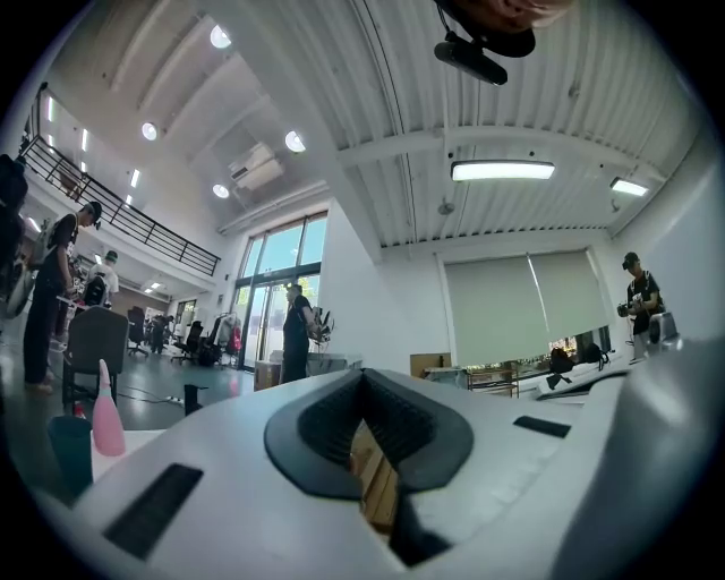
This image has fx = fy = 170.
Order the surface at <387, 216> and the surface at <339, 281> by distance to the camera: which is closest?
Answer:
The surface at <387, 216>.
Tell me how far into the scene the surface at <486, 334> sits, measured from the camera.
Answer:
2.17 m.
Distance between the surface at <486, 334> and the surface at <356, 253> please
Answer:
2.62 m.
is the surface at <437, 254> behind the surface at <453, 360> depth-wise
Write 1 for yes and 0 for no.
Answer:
1
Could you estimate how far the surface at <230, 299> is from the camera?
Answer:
4.41 m.
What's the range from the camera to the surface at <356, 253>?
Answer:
3.21 m.
